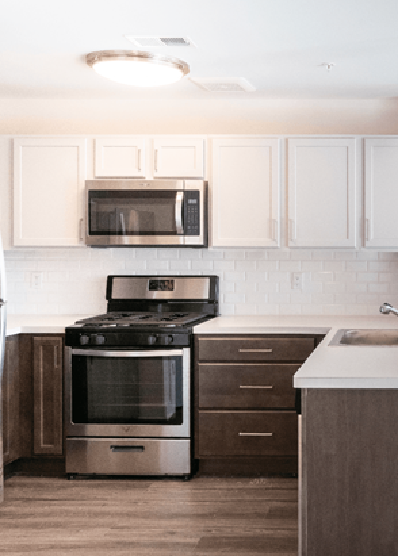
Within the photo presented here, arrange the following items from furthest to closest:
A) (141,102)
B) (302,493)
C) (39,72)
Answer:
(141,102)
(39,72)
(302,493)

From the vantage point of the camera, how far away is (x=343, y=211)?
17.9 feet

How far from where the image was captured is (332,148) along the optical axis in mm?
5456

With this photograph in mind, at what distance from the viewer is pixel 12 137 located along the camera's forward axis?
5627 mm

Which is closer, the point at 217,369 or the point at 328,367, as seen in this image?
the point at 328,367

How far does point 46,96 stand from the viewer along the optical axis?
18.9 ft

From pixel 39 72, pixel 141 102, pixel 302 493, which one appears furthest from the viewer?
pixel 141 102

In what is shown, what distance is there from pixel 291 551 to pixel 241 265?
252 centimetres

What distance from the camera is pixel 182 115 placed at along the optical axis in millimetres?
5880

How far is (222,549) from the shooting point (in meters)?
3.73

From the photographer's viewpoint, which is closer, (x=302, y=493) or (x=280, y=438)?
(x=302, y=493)

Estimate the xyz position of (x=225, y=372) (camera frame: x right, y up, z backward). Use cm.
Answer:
(16, -57, -512)

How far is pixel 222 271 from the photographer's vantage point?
19.3 ft

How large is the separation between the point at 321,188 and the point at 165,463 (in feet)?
6.49

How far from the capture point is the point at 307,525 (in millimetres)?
3048

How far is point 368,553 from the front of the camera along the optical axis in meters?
3.03

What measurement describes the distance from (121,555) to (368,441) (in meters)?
1.31

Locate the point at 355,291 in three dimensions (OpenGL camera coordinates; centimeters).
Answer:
(106, -9, -577)

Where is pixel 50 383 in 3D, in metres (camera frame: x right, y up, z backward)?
(-0.89, -0.64, -5.15)

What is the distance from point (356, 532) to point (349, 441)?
329mm

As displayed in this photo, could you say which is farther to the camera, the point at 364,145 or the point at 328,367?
the point at 364,145

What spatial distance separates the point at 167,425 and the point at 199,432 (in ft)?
0.67

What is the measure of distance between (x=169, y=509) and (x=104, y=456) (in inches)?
31.6
